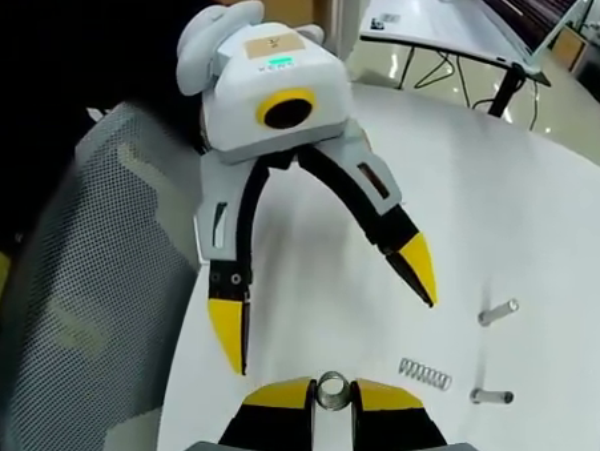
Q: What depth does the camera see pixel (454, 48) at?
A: About 28.3 centimetres.
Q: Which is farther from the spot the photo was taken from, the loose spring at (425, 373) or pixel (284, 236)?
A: Pixel (284, 236).
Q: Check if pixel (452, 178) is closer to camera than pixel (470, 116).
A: Yes.
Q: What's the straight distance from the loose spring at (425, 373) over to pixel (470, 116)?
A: About 42.0 centimetres.
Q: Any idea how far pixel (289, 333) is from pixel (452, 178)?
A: About 27.9 centimetres.
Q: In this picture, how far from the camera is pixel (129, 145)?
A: About 23.2 centimetres.
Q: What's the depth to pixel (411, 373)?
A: About 21.9 centimetres.
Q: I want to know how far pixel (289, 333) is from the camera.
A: About 25.0 centimetres.
